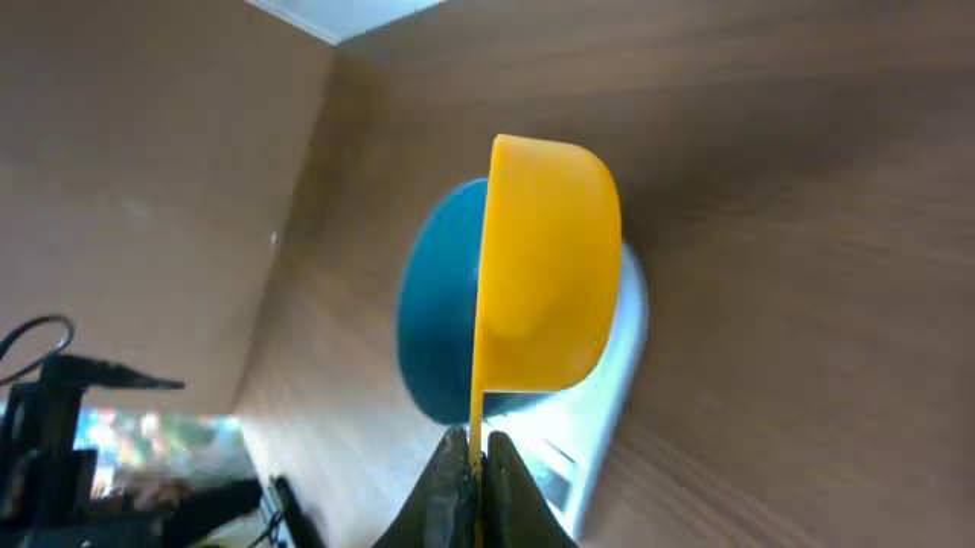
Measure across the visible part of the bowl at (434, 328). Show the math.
True size ≈ 16.0 cm
Opposite edges: (429, 416), (446, 196)
Size in the image = sqrt((446 - 429)^2 + (416 - 196)^2) = 221 px
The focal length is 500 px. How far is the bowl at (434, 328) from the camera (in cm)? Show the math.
Distance from the camera = focal length * true size / size in the image = 500 * 16.0 / 221 = 36.2 cm
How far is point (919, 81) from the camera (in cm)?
24.8
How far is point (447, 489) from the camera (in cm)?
6.8
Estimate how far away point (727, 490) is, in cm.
27.6
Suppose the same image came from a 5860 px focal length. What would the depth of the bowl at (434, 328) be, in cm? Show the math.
Distance from the camera = focal length * true size / size in the image = 5860 * 16.0 / 221 = 424.3 cm
